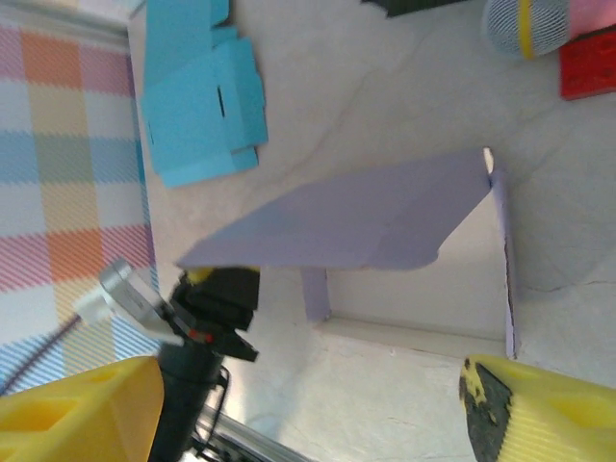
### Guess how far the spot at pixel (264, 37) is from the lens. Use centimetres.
45.2 centimetres

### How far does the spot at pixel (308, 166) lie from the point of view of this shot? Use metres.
0.424 metres

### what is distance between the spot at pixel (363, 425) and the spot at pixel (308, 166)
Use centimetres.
29.0 centimetres

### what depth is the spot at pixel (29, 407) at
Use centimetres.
7.0 centimetres

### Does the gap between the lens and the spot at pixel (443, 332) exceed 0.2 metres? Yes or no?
yes

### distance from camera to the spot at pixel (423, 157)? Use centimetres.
32.7 centimetres

